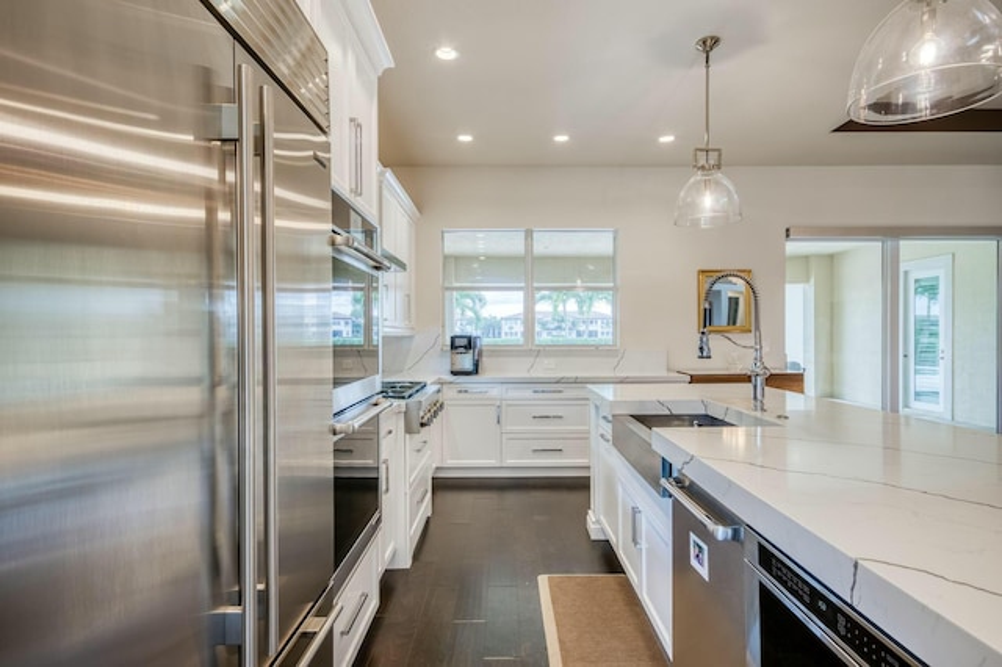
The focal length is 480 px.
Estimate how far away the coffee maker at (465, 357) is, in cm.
442.6
